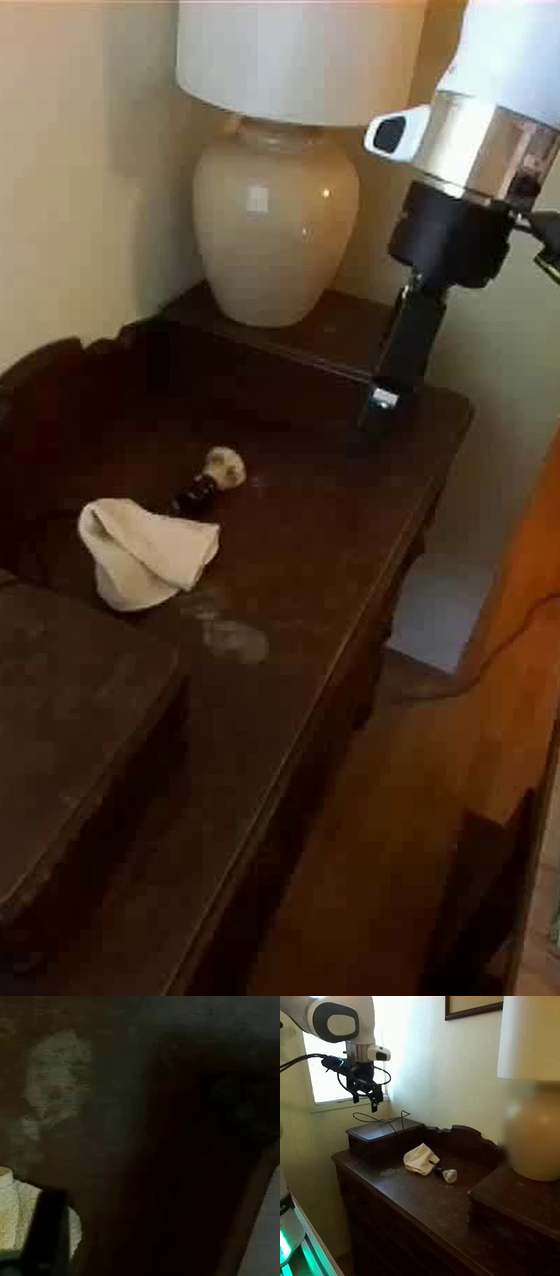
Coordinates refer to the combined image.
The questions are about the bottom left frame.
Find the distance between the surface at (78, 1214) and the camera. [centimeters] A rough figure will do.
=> 54 centimeters
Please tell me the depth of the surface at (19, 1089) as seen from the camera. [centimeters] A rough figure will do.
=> 46 centimeters
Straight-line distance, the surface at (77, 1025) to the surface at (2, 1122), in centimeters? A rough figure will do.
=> 9 centimeters
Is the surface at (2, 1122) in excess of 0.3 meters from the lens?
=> yes
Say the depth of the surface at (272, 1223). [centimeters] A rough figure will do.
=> 44 centimeters
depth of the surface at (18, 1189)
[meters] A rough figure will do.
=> 0.50 meters
